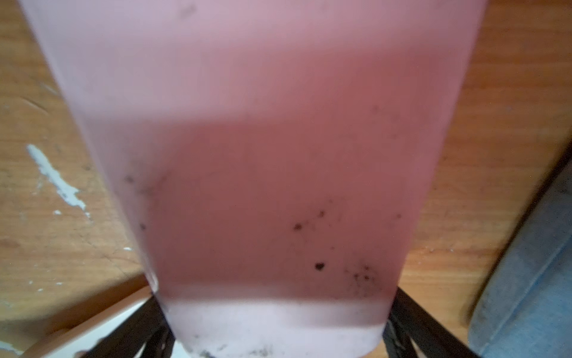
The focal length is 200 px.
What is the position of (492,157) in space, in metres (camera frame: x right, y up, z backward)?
(0.090, 0.006, -0.084)

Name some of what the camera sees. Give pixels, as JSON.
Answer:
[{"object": "pink case", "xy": [263, 155]}]

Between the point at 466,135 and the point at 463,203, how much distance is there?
0.108 ft

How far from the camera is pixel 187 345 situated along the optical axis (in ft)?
0.241

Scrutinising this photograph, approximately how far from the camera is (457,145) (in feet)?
0.268

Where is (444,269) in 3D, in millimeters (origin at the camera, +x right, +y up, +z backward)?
(93, -51, -113)

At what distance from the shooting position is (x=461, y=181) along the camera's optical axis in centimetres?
8.9

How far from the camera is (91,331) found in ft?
0.332

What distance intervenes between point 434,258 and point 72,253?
18.7cm

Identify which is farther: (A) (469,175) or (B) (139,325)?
(A) (469,175)

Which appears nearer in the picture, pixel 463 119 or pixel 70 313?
pixel 463 119

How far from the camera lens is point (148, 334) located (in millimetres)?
69

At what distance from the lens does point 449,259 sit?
0.358 feet

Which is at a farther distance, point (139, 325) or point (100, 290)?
point (100, 290)

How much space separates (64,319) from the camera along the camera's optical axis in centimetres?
12.0

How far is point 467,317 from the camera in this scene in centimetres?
13.2

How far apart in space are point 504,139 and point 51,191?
0.188 m

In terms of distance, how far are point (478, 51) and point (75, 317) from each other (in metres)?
0.230
